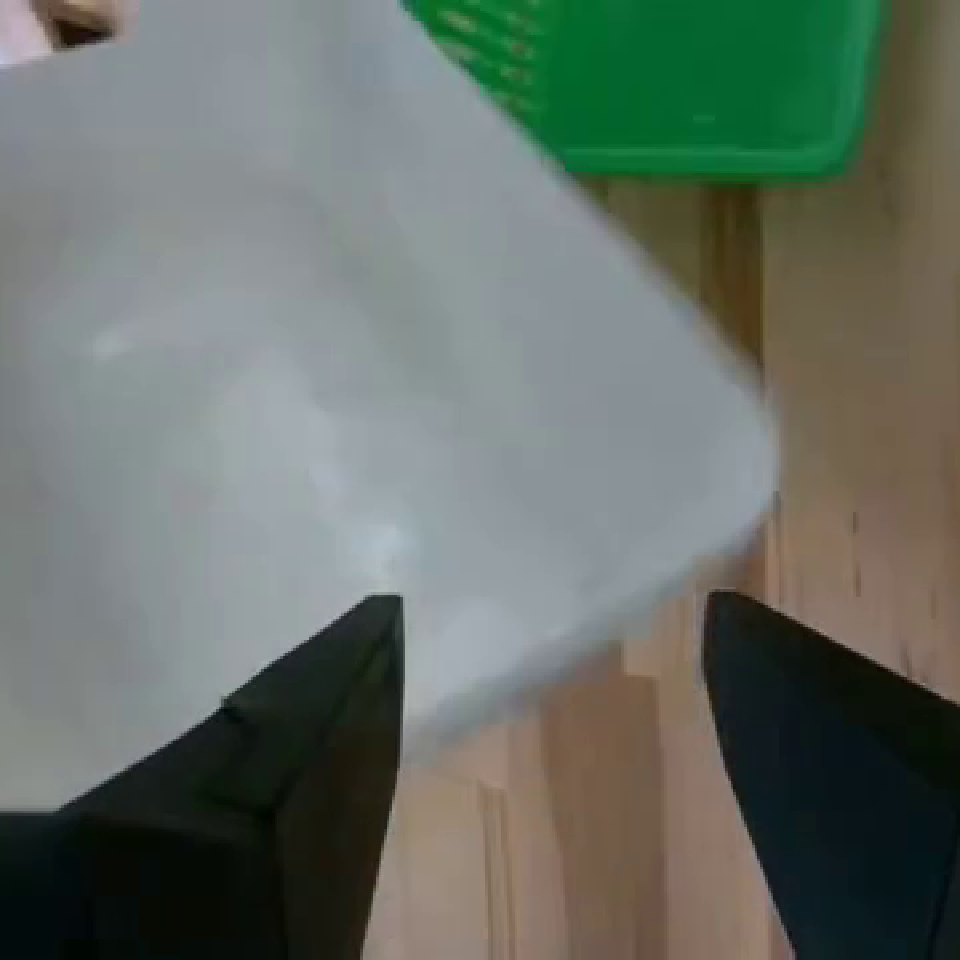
Query: What's the left-right and up-down distance between where the gripper is pointing and the green basket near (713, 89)?
Result: Right: 5.2 centimeters and up: 7.8 centimeters
Query: In the direction the fingers point, how far is the green basket ahead of the jaws?
Result: About 16.6 centimeters
